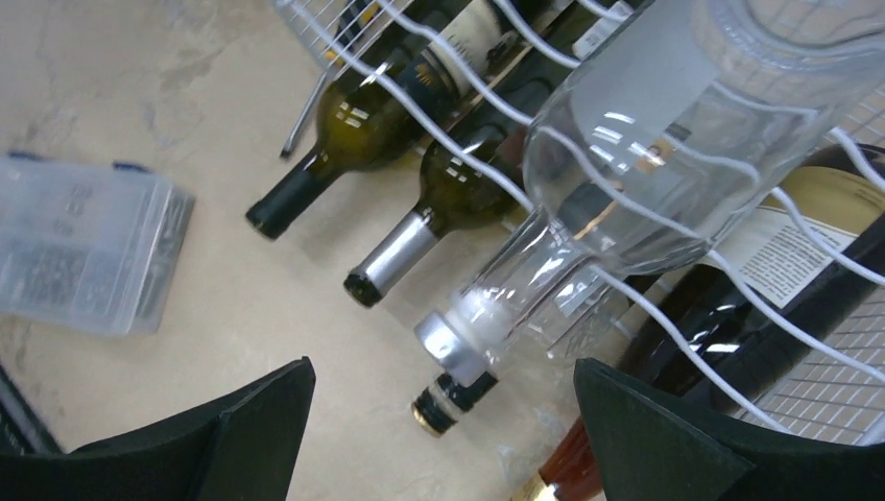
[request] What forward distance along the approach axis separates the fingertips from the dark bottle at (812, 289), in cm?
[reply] I'd say 7.2 centimetres.
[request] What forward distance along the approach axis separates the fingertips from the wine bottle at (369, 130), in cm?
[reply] I'd say 21.1 centimetres.
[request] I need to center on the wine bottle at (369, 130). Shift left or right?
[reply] Looks like left.
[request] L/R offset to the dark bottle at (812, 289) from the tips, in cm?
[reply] 18.8 centimetres to the right, roughly.
